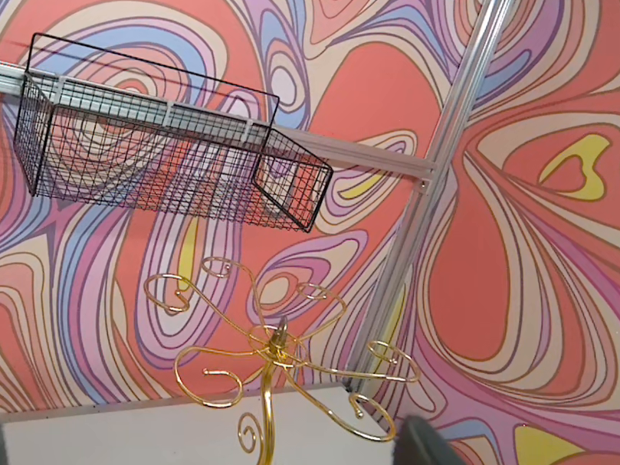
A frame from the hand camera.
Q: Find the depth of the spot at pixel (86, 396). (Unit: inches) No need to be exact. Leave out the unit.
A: 31
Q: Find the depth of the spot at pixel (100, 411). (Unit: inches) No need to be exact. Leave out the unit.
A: 31
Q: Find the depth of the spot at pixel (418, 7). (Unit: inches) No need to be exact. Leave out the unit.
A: 36
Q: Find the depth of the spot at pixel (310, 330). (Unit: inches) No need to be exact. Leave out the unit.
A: 42
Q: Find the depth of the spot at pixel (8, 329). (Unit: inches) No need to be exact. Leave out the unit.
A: 26
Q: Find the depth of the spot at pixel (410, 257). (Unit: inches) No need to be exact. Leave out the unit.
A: 44
